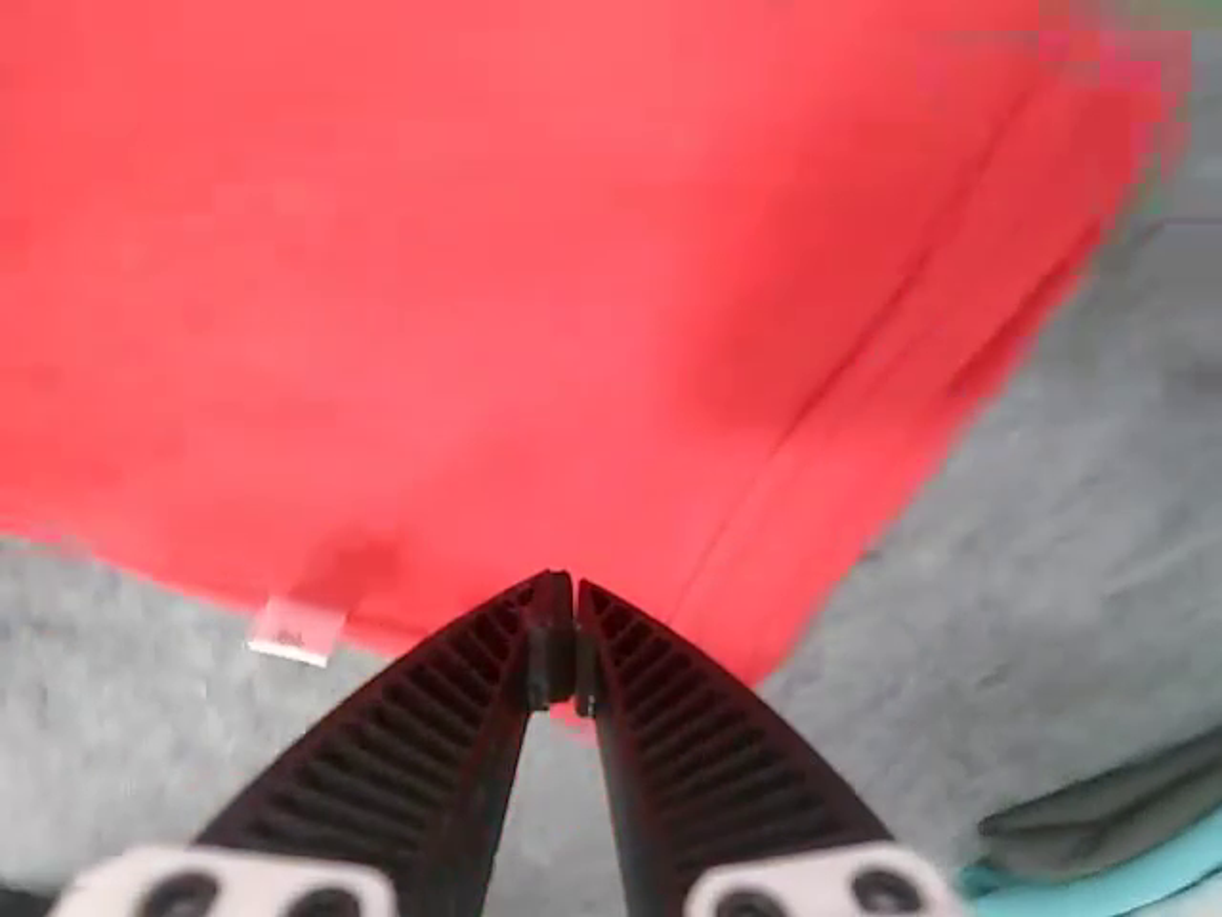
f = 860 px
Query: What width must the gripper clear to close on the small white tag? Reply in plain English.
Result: For the small white tag, the width is 18 millimetres.
